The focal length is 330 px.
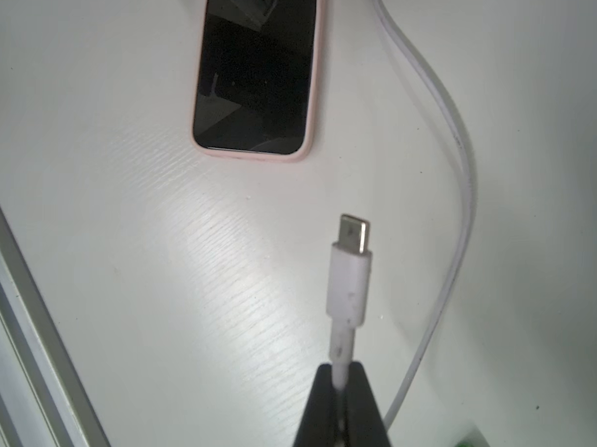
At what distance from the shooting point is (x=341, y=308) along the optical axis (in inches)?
3.25

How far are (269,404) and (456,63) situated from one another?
226 mm

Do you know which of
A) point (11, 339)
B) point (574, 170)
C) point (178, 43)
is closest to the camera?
point (574, 170)

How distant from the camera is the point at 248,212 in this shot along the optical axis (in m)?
0.215

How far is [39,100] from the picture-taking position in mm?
247

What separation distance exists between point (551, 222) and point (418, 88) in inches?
4.27

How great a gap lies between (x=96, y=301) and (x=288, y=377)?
5.26 inches

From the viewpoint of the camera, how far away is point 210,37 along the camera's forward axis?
217 millimetres

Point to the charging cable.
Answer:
(342,340)

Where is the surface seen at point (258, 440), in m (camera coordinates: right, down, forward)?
(-0.022, 0.121, 0.213)

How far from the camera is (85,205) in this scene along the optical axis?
23.8cm

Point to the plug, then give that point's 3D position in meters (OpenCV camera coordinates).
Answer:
[354,232], at (0.014, 0.002, 0.081)

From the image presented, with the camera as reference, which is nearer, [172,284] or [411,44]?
[411,44]

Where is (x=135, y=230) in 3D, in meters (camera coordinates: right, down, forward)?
(-0.104, 0.003, 0.231)

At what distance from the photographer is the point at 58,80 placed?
0.802ft

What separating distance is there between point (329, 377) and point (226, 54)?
0.195 meters

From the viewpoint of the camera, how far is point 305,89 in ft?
0.661

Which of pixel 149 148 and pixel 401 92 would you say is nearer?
pixel 401 92

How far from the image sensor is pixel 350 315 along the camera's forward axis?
8.2 centimetres
